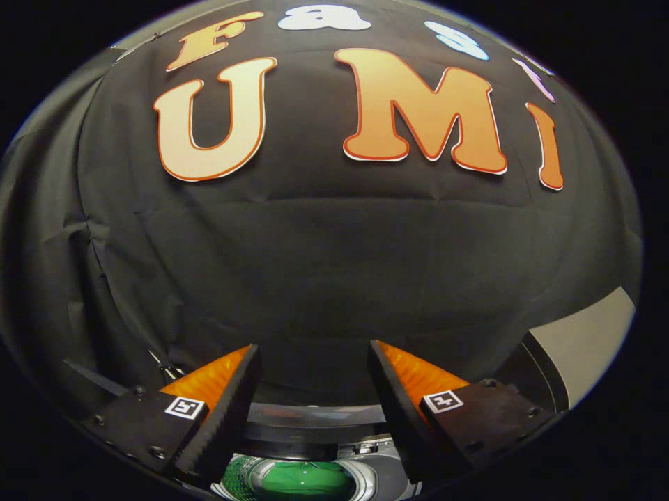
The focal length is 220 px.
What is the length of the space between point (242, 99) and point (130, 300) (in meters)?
0.678

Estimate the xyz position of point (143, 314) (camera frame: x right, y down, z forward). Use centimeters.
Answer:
(-57.4, 22.4, 46.9)

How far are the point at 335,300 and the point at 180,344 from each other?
0.596 metres

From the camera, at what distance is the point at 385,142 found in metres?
0.374

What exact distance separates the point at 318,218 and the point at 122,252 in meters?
0.552

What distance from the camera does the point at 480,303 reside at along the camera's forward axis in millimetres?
491

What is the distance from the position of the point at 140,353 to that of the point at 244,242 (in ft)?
1.996

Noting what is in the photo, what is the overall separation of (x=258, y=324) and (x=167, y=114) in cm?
67.7

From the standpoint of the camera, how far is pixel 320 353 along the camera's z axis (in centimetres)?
55.5

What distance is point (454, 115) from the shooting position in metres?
0.336

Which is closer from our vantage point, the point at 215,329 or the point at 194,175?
the point at 194,175

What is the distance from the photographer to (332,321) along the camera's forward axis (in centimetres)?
51.6

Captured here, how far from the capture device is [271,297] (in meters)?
0.499

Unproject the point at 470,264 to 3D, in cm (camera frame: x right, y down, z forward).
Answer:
(32.0, 3.5, 45.7)

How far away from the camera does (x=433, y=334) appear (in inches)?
20.61

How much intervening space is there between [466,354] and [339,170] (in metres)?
0.717

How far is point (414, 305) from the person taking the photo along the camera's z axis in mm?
495

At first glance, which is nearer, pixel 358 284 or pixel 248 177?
pixel 248 177

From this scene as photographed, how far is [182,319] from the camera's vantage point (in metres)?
0.555

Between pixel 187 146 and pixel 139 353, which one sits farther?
pixel 139 353

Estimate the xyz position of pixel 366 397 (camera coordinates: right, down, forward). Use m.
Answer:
(0.135, 0.608, 0.636)
